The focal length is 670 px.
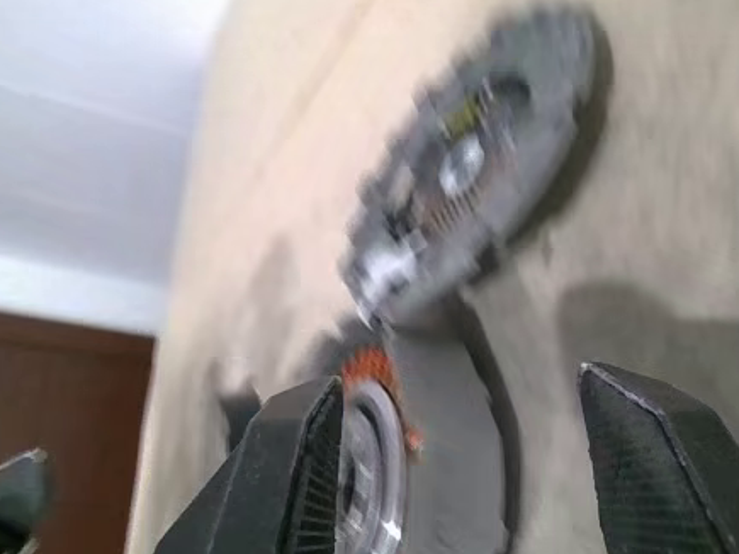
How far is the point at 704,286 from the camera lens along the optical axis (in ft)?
0.349

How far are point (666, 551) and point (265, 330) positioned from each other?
0.309 m

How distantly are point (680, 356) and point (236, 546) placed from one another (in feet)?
0.260

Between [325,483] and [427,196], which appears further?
[427,196]

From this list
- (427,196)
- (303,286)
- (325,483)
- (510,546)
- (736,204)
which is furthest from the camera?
(303,286)

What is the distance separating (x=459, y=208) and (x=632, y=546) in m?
0.099

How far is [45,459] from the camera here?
310 millimetres

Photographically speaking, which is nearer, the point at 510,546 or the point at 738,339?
the point at 738,339

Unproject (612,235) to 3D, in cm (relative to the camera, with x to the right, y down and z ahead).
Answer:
(4.7, -0.8, 12.8)

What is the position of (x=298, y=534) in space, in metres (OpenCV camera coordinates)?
(-0.007, 0.026, 0.065)

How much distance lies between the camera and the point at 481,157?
6.31 inches

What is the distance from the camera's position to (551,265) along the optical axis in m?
0.143

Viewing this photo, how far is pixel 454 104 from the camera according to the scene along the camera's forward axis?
0.591 feet

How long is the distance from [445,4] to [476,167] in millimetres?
85

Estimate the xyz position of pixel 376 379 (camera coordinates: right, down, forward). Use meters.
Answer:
(0.002, 0.026, 0.170)

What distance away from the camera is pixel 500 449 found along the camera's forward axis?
0.468ft

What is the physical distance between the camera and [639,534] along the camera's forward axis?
0.073m

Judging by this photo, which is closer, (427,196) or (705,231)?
(705,231)

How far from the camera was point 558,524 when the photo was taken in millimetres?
123

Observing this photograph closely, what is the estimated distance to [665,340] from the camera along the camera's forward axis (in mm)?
111

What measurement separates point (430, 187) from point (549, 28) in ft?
0.160

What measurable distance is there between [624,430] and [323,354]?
0.148m

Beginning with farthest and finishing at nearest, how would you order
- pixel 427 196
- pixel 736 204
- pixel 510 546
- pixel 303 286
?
pixel 303 286, pixel 427 196, pixel 510 546, pixel 736 204
